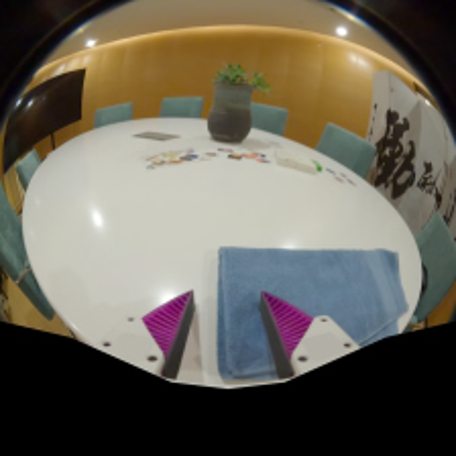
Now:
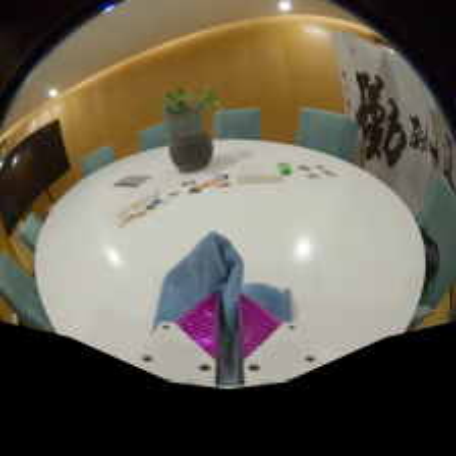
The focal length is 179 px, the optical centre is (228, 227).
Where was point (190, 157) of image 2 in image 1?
[229, 128]
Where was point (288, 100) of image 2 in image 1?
[312, 112]
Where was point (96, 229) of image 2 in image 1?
[115, 166]
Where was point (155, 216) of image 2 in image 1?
[191, 168]
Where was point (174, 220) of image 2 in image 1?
[216, 175]
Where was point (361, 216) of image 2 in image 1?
[378, 221]
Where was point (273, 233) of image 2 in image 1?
[317, 209]
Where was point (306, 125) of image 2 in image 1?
[329, 138]
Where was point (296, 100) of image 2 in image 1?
[320, 115]
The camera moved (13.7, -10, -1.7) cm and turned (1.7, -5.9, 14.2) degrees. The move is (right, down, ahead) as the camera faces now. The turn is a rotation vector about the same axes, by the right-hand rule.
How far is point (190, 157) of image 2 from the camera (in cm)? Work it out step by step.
Same point in image 1: (229, 128)
Lens distortion: too large to triangulate
Estimated depth ≈ 69.2 cm
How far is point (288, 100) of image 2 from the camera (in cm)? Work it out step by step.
Same point in image 1: (312, 112)
Lens distortion: too large to triangulate
Estimated depth ≈ 193.2 cm
